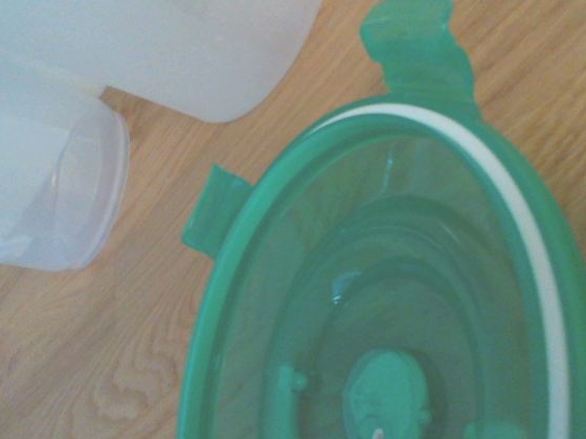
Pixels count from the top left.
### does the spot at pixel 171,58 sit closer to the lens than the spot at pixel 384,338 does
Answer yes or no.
no

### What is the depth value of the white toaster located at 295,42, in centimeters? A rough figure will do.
no white toaster in this image

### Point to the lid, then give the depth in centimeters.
398,320, 18 centimetres

